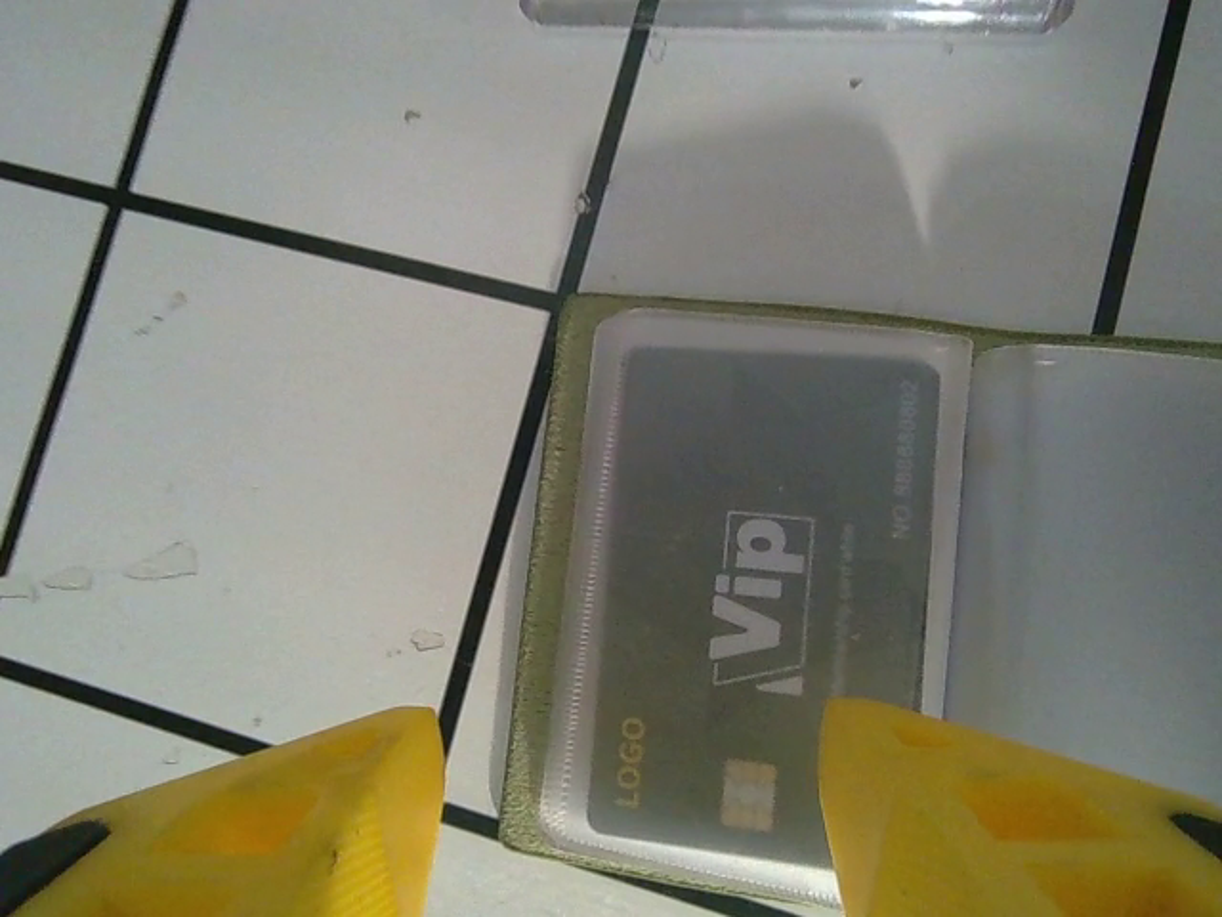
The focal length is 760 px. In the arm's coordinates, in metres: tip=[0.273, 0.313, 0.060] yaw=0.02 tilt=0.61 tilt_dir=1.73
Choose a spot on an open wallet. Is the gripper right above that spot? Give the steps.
Open wallet: pixel (1089, 535)
Going straight down, the gripper lands at: (647, 694)
Offset right in the image ≈ 0.078 m
Offset up in the image ≈ 0.025 m
Image right, in the arm's axes = (cos(yaw), sin(yaw)) = (cos(0.02), sin(0.02)) = (1.000, 0.020)
Image up, in the arm's axes = (-sin(yaw), cos(yaw)) = (-0.020, 1.000)
Move = offset right · image right + offset up · image up = 0.078 · (1.000, 0.020) + 0.025 · (-0.020, 1.000) = (0.077, 0.027) m
New position = tip + move = (0.273, 0.313) + (0.077, 0.027) = (0.350, 0.340) m
Distance to move = √(0.077² + 0.027²) = 0.082 m
Lined up (within 0.02 m)? 0.082 ≥ 0.02, so no
